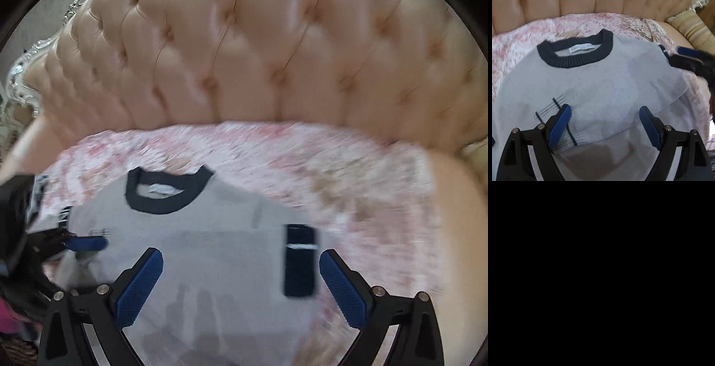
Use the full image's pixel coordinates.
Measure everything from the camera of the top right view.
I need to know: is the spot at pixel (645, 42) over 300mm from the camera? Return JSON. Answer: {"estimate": false}
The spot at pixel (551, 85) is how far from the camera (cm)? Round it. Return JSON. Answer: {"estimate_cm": 12}
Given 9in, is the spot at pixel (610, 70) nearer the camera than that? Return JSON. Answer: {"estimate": true}
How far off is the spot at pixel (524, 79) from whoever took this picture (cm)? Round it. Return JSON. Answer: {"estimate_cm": 12}
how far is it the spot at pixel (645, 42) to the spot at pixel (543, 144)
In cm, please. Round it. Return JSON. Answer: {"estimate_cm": 24}
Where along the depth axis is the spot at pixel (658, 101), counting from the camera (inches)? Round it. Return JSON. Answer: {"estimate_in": 6}
